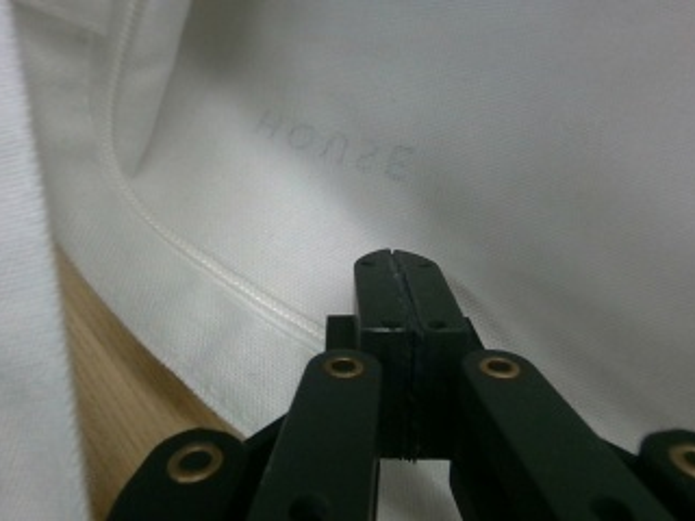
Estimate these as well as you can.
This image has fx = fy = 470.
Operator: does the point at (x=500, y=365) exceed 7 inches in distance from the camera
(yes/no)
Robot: no
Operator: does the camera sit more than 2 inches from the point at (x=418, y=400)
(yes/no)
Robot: yes
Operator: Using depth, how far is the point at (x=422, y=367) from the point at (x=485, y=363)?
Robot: about 0.5 inches
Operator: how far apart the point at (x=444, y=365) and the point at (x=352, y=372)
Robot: about 0.7 inches
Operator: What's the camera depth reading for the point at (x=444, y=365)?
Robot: about 3.2 inches
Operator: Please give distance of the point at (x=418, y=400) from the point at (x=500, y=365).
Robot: about 0.6 inches
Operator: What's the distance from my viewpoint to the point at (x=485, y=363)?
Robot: about 2.9 inches
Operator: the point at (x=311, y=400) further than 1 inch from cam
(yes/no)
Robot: yes
